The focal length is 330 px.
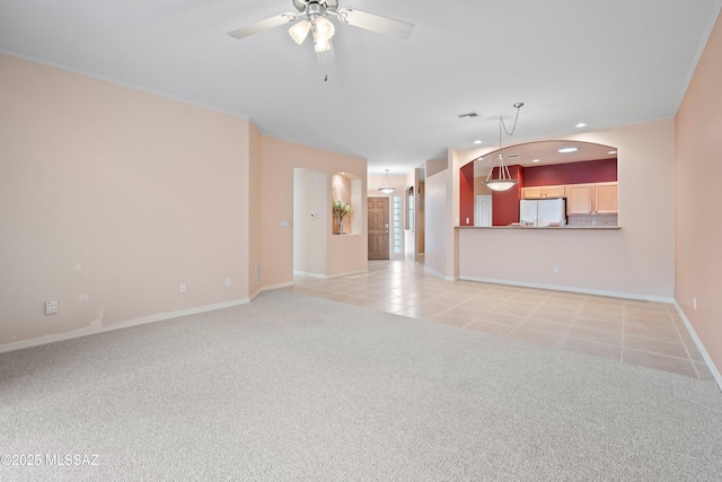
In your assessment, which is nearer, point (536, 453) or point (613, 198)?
point (536, 453)

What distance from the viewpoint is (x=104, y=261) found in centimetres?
349

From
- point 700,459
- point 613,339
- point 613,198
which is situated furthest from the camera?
point 613,198

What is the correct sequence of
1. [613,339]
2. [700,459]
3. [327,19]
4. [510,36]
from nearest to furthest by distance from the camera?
[700,459] < [327,19] < [510,36] < [613,339]

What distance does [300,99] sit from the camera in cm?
410

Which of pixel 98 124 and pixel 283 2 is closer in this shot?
pixel 283 2

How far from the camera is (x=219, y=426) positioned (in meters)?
1.81

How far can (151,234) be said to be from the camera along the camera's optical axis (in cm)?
383

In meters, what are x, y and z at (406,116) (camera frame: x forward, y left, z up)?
(4.76, -0.66, 1.80)

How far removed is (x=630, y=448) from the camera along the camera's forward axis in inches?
63.8

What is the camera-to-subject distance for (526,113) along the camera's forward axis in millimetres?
4527

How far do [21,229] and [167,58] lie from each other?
6.80ft

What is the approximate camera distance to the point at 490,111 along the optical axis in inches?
176

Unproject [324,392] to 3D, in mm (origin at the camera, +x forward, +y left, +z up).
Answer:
(2191, 245, -1012)

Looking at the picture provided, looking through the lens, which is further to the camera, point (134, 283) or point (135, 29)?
point (134, 283)

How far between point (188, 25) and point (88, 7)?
65cm

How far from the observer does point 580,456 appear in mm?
1564

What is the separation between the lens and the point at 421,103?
4.21 m

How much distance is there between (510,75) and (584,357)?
9.19 ft

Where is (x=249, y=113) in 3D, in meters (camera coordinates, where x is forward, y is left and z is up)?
(4.58, 1.56, 1.78)

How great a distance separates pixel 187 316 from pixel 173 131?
2274 millimetres

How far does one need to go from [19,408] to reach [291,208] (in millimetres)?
4523

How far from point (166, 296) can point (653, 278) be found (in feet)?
22.0
